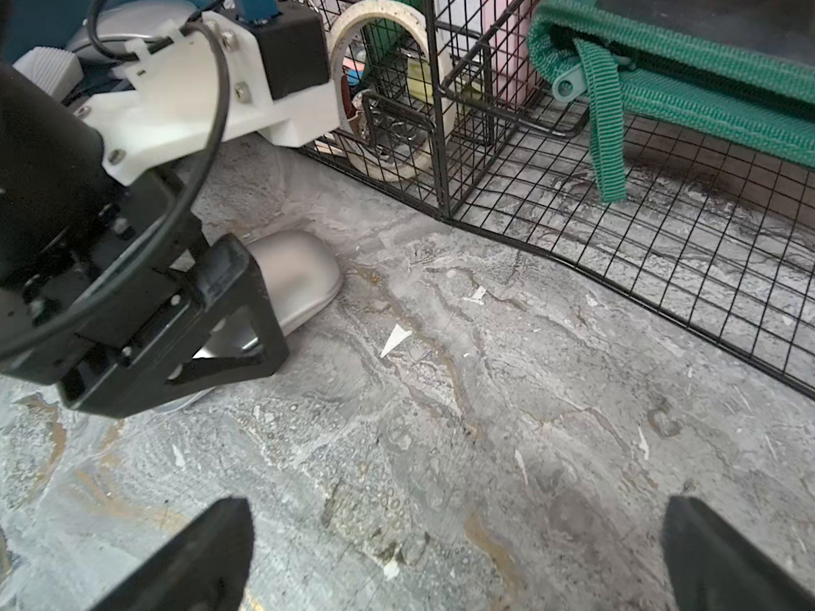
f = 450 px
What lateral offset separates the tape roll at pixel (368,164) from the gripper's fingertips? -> Should be 0.063 m to the left.
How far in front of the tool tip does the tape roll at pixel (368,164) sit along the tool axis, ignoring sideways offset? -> Looks like 0.220 m.
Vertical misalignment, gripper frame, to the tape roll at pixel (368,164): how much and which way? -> 0.013 m up in the tool frame.
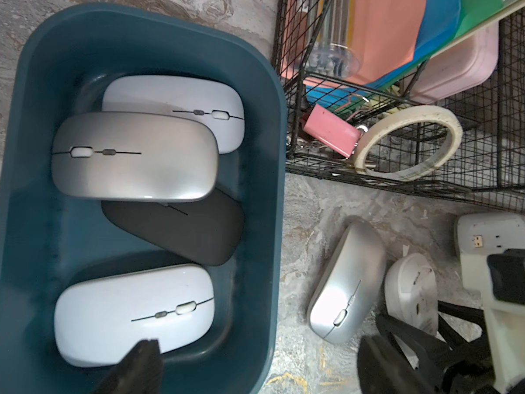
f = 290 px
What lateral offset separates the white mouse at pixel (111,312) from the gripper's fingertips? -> Should be 0.104 m to the left.
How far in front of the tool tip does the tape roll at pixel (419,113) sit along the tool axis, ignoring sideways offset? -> Looks like 0.167 m.
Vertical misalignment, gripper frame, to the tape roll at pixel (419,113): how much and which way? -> 0.028 m up in the tool frame.
